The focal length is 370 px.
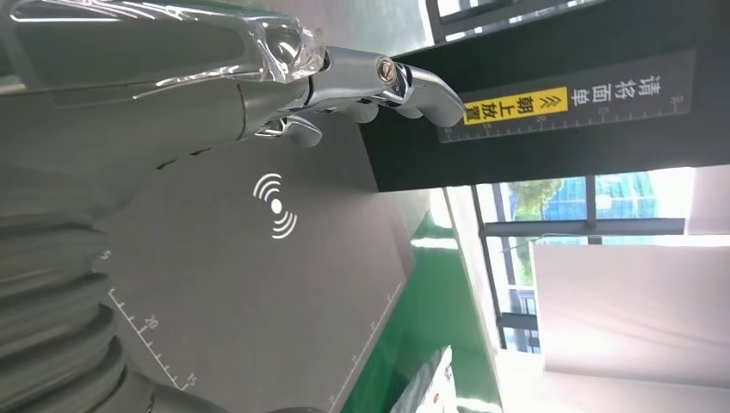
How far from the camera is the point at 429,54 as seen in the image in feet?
1.031

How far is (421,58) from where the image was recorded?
31.9 cm
